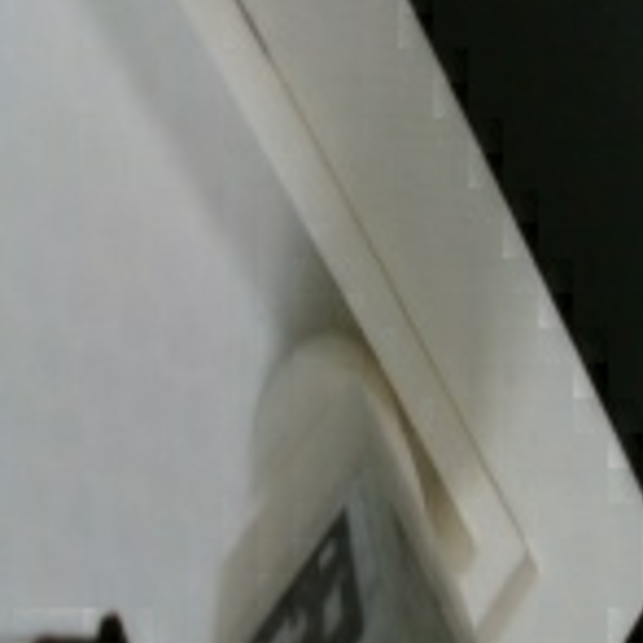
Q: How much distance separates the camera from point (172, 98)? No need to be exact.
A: Approximately 0.14m.
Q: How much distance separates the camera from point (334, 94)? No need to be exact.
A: Approximately 0.11m.
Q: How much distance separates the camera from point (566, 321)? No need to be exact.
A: Approximately 0.15m.
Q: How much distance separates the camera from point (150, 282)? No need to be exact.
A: Approximately 0.14m.
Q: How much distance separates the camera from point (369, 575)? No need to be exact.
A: Approximately 0.09m.
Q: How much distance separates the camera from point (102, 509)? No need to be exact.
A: Approximately 0.15m.
